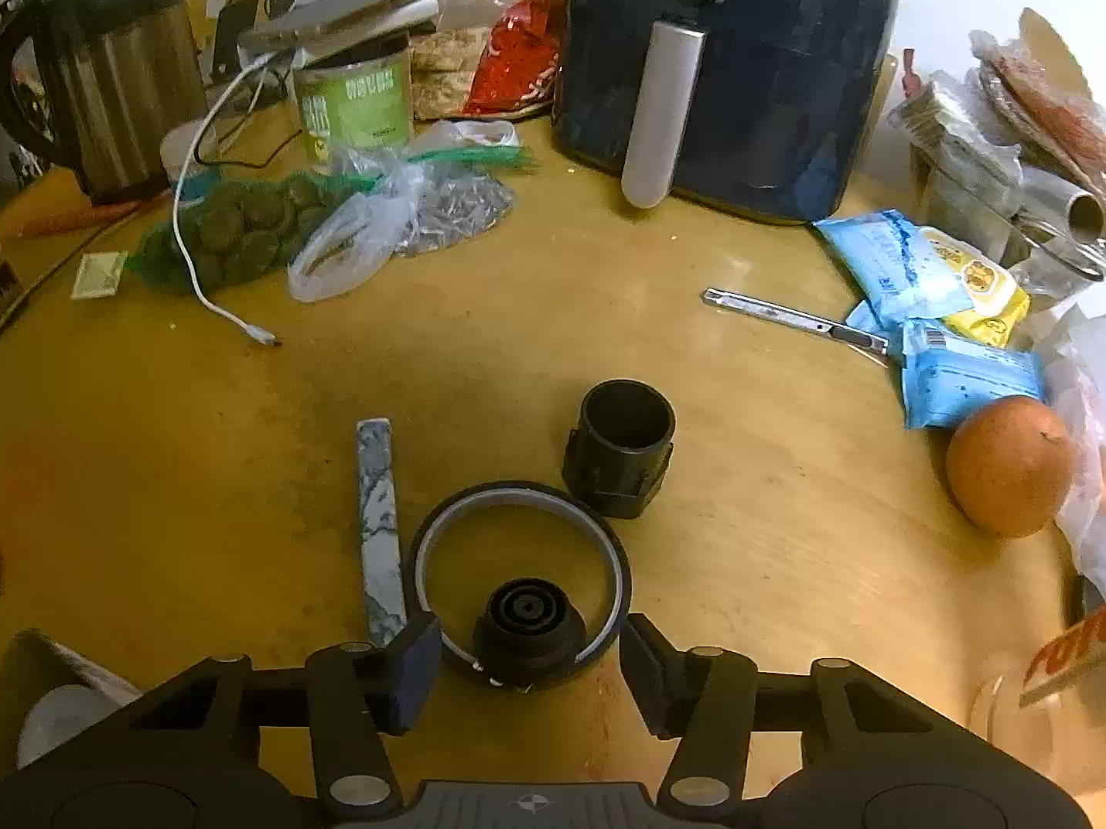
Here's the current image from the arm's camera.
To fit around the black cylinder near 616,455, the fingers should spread 1.6 inches.
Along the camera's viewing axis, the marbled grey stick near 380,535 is 9.2 inches out.
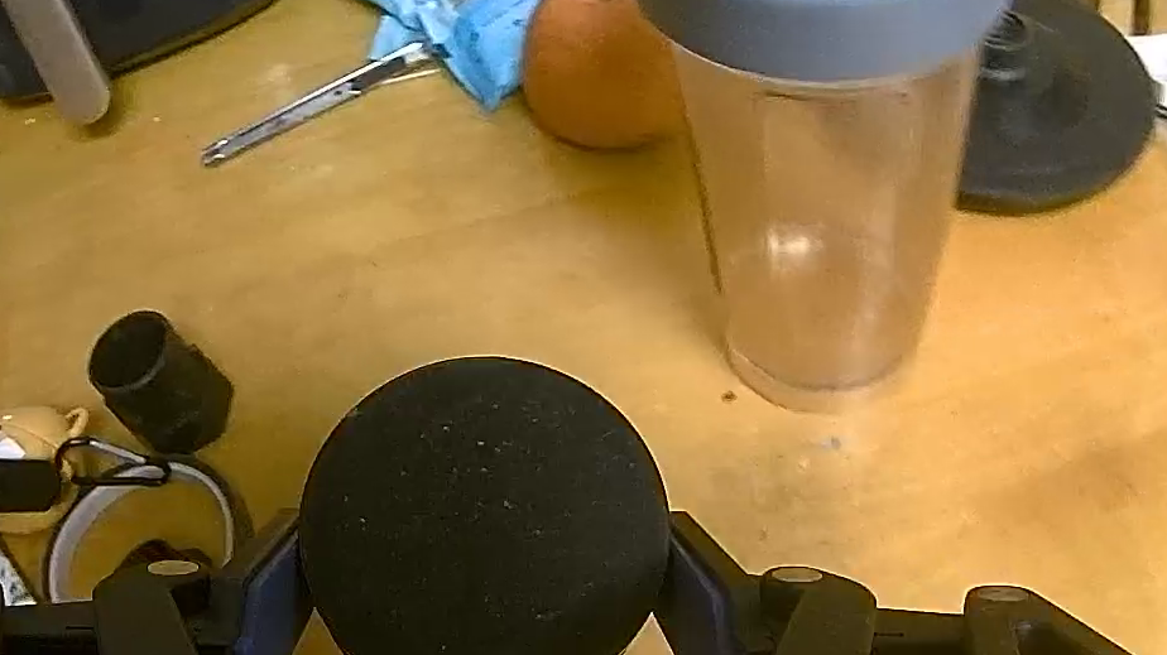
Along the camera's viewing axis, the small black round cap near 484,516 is 4.9 inches out.
